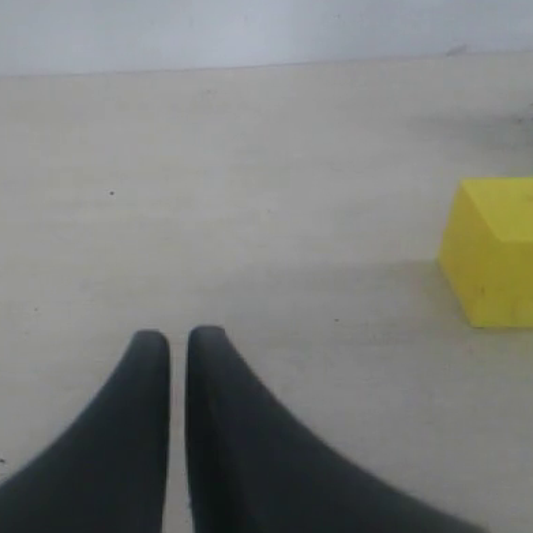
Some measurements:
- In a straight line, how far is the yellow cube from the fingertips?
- approx. 11.3 inches
